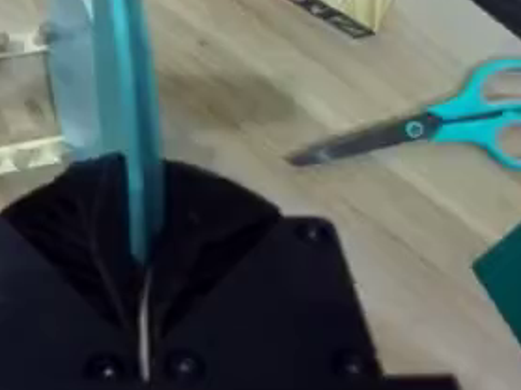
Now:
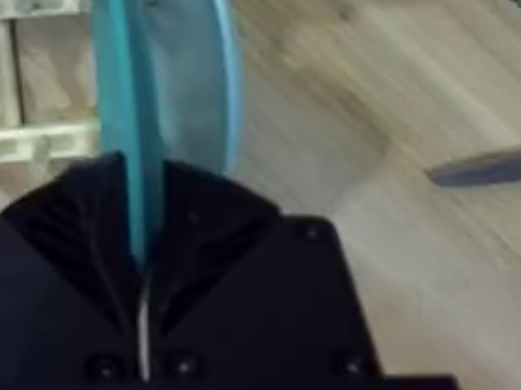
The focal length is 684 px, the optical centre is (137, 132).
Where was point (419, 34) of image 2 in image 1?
[259, 51]
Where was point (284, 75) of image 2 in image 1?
[162, 93]
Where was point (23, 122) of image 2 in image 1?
out of view
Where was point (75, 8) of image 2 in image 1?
out of view
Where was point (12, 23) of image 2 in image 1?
out of view
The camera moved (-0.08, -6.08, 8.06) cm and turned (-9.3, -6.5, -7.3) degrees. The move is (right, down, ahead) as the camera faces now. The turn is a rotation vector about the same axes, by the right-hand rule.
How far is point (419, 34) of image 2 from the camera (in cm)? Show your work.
In image 1: (259, 51)
Lens distortion: small
With the camera's turn undone = (259, 51) rotated by (9.3, 6.5, 7.3) degrees = (364, -46)
Parallax in y = -46 - 34 = -80 px
Pixels from centre = -46 - 132 = -178 px
Depth = (focal length * move down - pixels from centre * move ahead) / parallax = (684 * (-6.08) - (-178) * 8.06) / (-80) = (-4158.72 - (-1434.68)) / (-80) = -2724.04 / (-80) = 34.1 cm
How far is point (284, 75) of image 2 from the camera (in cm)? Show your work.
In image 1: (162, 93)
Lens distortion: small
With the camera's turn undone = (162, 93) rotated by (9.3, 6.5, 7.3) degrees = (254, -13)
Parallax in y = -13 - 75 = -88 px
Pixels from centre = -13 - 132 = -145 px
Depth = (focal length * move down - pixels from centre * move ahead) / parallax = (684 * (-6.08) - (-145) * 8.06) / (-88) = (-4158.72 - (-1168.7)) / (-88) = -2990.02 / (-88) = 34.0 cm
